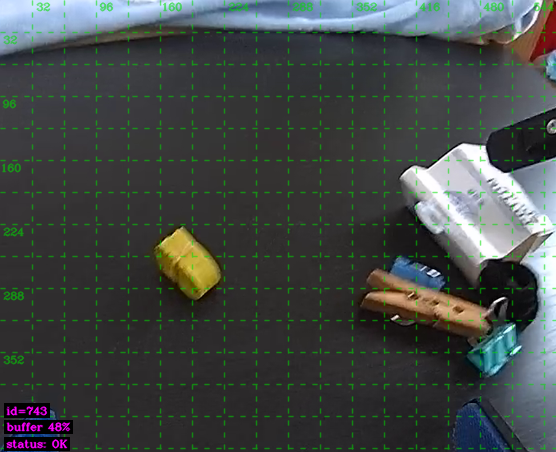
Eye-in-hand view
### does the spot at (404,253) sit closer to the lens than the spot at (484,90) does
yes

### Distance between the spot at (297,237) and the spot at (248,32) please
9.2 inches

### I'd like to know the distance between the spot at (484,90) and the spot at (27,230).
14.8 inches

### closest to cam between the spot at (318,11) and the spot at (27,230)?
the spot at (27,230)

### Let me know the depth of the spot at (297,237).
9.7 inches

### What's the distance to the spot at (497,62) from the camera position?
18.0 inches

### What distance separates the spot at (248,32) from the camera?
15.8 inches

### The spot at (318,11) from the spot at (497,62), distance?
7.7 inches

